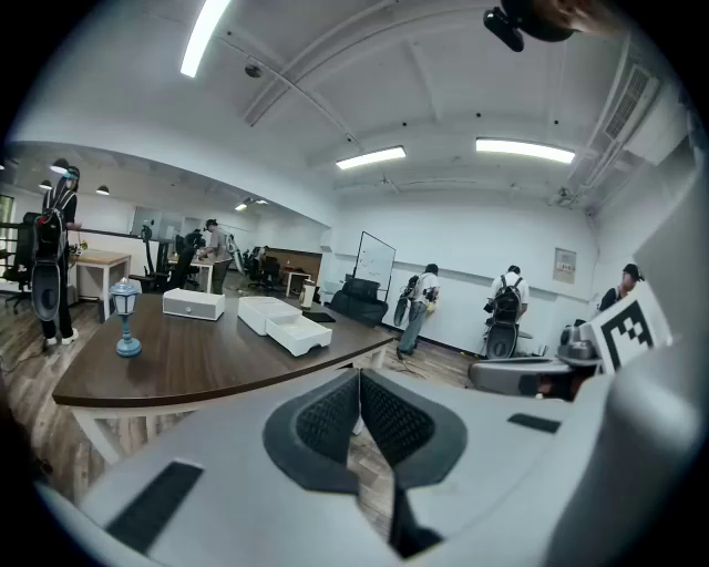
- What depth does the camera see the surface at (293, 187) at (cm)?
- About 316.9 cm from the camera.
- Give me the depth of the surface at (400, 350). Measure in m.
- 2.342 m or so.
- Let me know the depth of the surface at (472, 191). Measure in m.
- It's about 2.550 m away.
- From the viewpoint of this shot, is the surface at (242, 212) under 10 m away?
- Yes.
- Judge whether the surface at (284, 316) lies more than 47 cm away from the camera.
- Yes.
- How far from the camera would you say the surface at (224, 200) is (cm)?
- About 420.7 cm.
